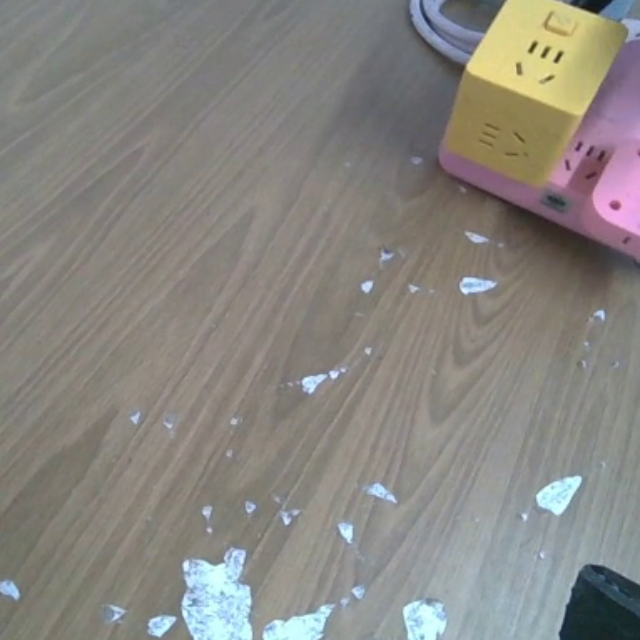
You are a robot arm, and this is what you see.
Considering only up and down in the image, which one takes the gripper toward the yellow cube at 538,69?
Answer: Up.
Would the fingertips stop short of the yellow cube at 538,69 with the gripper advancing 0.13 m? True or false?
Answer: True.
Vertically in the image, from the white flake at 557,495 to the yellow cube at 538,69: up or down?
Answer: Up.
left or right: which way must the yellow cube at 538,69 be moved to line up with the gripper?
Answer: Left.
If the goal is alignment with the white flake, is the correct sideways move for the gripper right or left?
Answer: Right.
